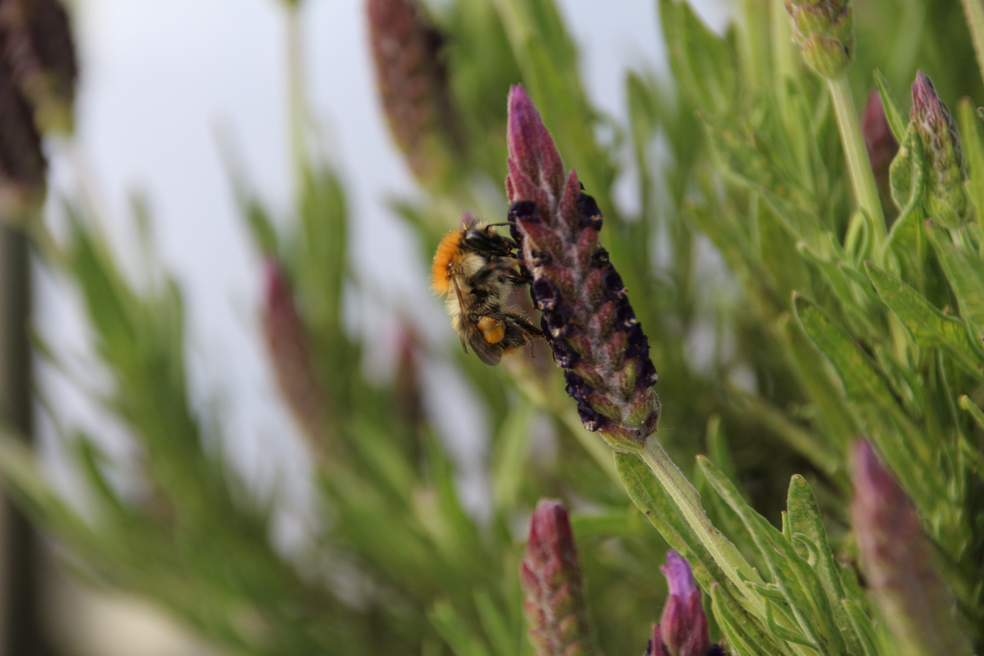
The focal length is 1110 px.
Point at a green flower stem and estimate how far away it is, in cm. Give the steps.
Location: (858, 161)
Opposite edges: (836, 79), (880, 260)
Apparent span = √((880 − 836)² + (260 − 79)²) = 186 px
Actual span ≈ 1.7 cm
Depth = focal length × actual span ÷ apparent span = 1110 × 1.7 ÷ 186 = 10.1 cm
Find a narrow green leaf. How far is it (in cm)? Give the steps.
Location: (667, 519)
Opposite edges: (617, 452), (718, 583)
Apparent span = √((718 − 617)² + (583 − 452)²) = 165 px
Actual span ≈ 1.5 cm
Depth = focal length × actual span ÷ apparent span = 1110 × 1.5 ÷ 165 = 10.1 cm
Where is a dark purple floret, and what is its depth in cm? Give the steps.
Location: (577, 284)
Opposite edges: (512, 90), (636, 449)
Apparent span = √((636 − 512)² + (449 − 90)²) = 380 px
Actual span ≈ 3.2 cm
Depth = focal length × actual span ÷ apparent span = 1110 × 3.2 ÷ 380 = 9.3 cm
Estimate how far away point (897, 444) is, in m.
0.113
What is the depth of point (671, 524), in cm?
10.3
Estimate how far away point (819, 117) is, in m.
0.124
